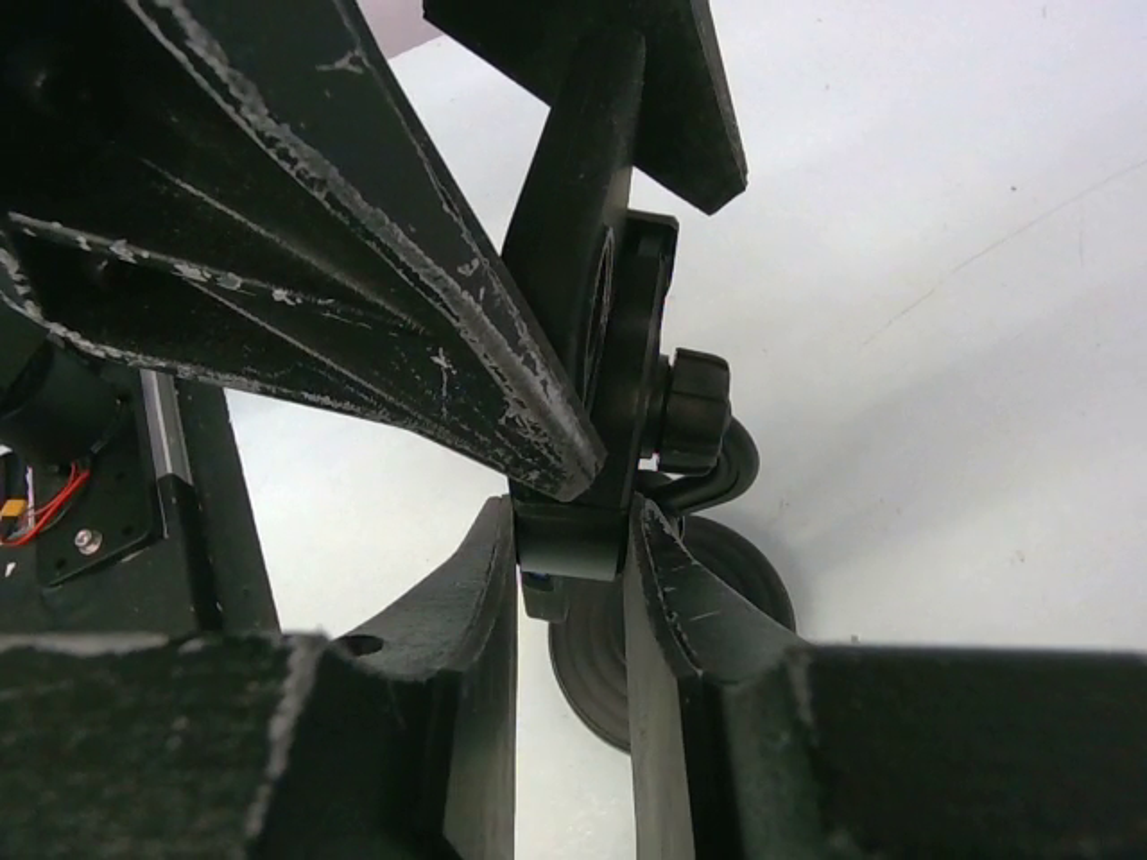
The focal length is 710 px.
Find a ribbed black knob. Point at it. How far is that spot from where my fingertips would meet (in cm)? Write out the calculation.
Where the fingertips would meet: at (571, 508), depth ≈ 14.9 cm
Ribbed black knob: at (694, 420), depth ≈ 14.8 cm
Ahead = object depth - fingertip depth = 14.8 - 14.9 = -0.1 cm
Right of the fingertips ≈ 2.6 cm
Down from the fingertips ≈ -1.8 cm
Straight-line distance = √(ahead² + right² + down²) = √((-0.1)² + 2.6² + (-1.8)²) = 3.2 cm
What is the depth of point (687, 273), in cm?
43.9
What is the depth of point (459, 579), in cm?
9.9
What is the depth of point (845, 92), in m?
0.498
